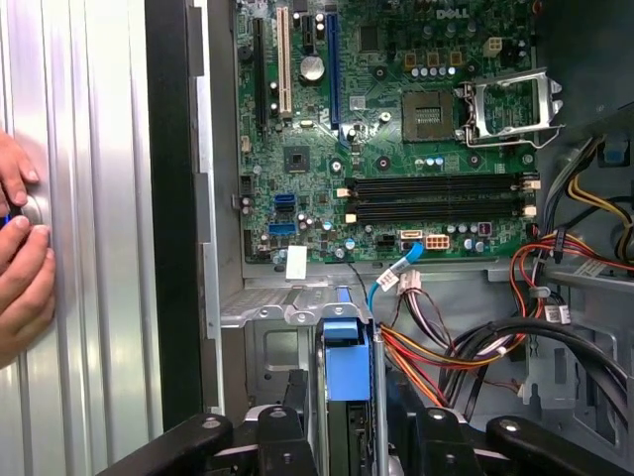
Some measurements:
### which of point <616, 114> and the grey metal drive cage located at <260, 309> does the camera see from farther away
Farther: point <616, 114>

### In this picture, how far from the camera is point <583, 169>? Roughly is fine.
Roughly 30 centimetres from the viewpoint.

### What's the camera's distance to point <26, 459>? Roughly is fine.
It's 36 centimetres away.

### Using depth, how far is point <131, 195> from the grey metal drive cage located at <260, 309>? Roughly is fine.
Somewhere around 23 centimetres.

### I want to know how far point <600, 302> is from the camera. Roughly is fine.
25 centimetres from the camera.

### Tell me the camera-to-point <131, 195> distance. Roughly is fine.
Estimated at 35 centimetres.

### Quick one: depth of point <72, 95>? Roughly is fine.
35 centimetres.

